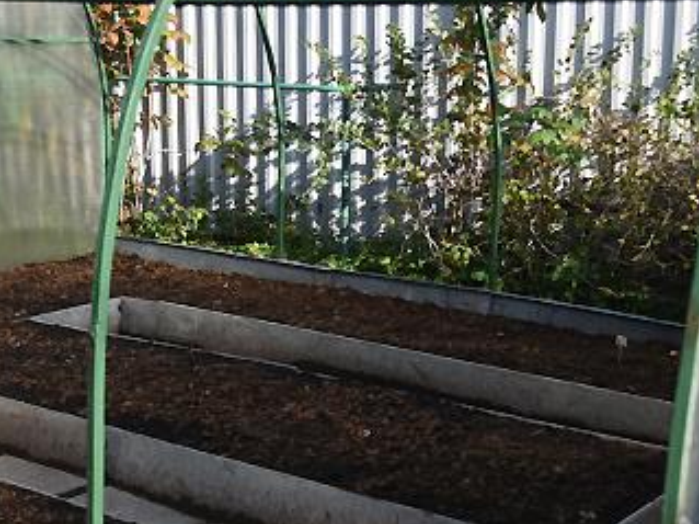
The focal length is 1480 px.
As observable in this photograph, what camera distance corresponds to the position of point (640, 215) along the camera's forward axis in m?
8.53

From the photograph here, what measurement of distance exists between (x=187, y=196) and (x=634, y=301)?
13.1ft

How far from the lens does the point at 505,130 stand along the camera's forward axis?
8777mm

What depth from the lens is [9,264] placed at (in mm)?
9503

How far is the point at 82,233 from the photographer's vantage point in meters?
9.90

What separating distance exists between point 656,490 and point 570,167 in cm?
343

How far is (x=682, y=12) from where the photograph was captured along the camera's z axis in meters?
8.85

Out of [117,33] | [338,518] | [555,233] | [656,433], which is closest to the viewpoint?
[338,518]

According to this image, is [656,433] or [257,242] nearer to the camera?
[656,433]

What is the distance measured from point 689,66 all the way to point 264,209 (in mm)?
3310

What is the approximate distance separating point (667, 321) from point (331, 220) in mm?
3115

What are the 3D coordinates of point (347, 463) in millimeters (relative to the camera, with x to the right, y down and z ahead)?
(-9, 807, 5883)

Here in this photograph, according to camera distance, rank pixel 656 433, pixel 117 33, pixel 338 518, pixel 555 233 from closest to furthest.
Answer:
1. pixel 338 518
2. pixel 656 433
3. pixel 555 233
4. pixel 117 33

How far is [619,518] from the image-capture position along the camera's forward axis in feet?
17.4

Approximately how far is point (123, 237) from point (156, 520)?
452 cm

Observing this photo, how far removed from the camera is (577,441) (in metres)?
6.18

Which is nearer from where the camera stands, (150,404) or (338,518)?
(338,518)

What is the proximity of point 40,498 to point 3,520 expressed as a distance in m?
0.28

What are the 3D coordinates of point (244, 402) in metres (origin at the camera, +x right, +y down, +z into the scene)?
(-0.48, 0.64, 6.71)

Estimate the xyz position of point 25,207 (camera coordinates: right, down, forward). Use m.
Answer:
(-2.08, -0.35, 9.47)

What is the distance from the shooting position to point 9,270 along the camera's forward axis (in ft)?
31.0

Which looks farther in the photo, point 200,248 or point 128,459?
point 200,248

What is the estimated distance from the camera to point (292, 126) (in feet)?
33.1
